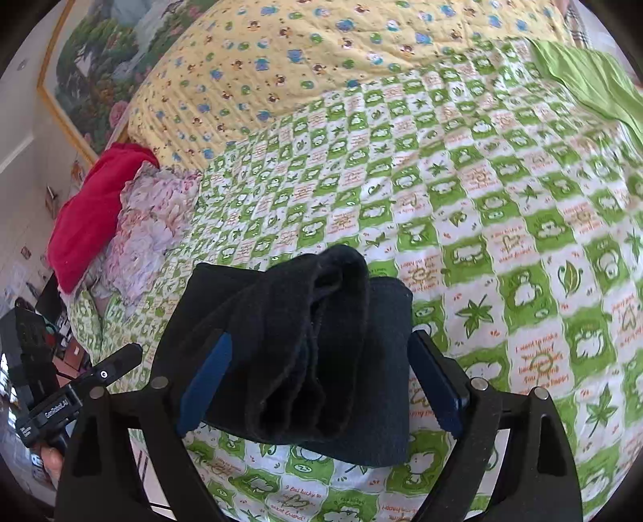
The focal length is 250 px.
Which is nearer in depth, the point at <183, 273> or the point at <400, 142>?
the point at <400, 142>

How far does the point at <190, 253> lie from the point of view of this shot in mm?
448 millimeters

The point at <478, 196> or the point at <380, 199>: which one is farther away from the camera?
the point at <380, 199>

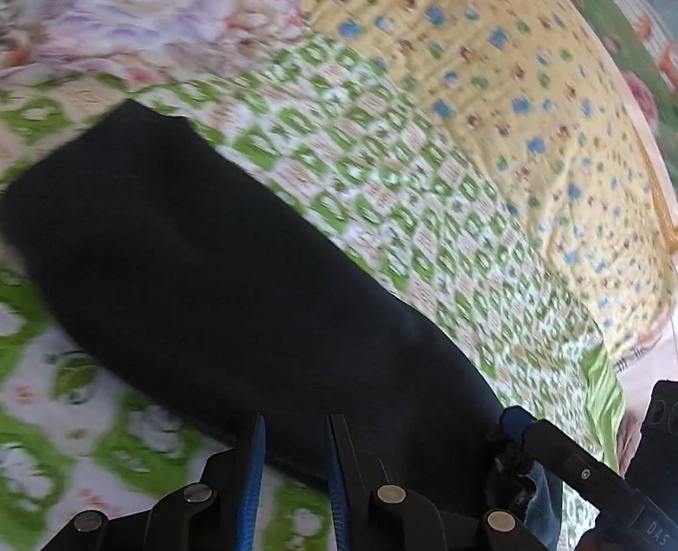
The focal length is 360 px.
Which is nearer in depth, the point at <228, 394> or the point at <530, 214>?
the point at <228, 394>

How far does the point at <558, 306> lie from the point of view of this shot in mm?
677 millimeters

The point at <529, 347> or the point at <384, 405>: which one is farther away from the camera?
the point at <529, 347>

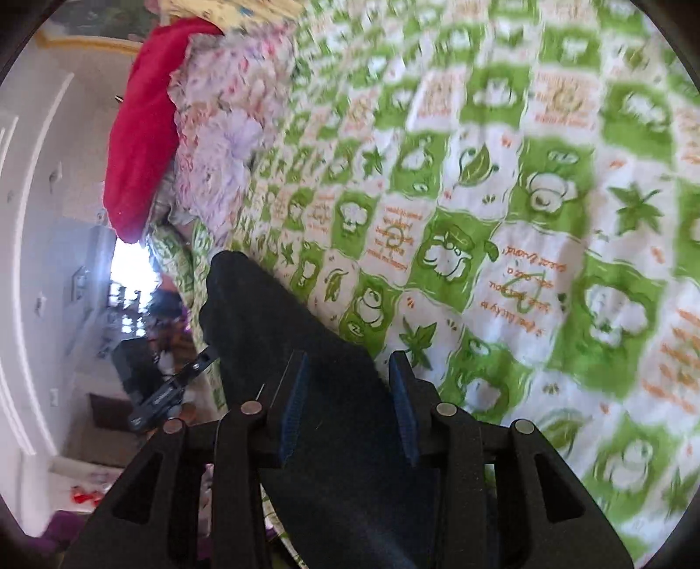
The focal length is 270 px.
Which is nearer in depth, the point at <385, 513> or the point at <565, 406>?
the point at <565, 406>

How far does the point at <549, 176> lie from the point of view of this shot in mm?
80 millimeters

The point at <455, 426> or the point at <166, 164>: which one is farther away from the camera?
the point at <166, 164>

